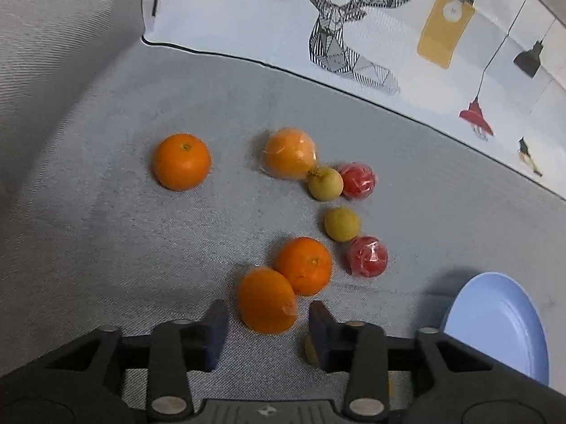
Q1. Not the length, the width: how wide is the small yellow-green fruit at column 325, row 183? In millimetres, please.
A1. Around 30 mm, I'd say.

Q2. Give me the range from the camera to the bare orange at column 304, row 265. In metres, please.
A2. The bare orange at column 304, row 265 sits about 0.208 m away.

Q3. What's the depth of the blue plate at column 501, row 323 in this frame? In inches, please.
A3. The depth is 10.9 in.

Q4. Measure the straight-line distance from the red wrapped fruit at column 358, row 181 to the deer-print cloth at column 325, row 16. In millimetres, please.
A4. Around 243 mm, point to point.

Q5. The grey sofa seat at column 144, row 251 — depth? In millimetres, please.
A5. I'd estimate 204 mm.

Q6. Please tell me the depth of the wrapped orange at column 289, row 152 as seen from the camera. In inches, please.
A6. It's about 9.3 in away.

